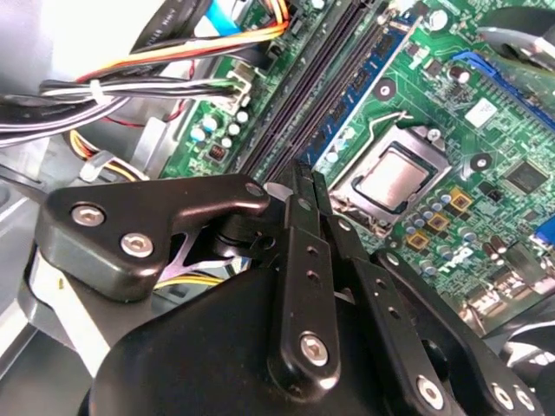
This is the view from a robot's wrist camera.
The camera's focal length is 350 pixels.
In the real scene, the green motherboard at (486, 129) and point (377, 46) are separated by 8.1 cm, point to point.
In the real scene, point (462, 59) and point (302, 112) are separated by 8.3 cm, point to point.
In the real scene, point (75, 314) and point (404, 348) are separated by 7.1 cm, point to point.
In the real scene, point (395, 305) and point (518, 390) are separated by 3.6 cm, point to point.
The z-distance from the camera to point (462, 59) is 16.6 cm.
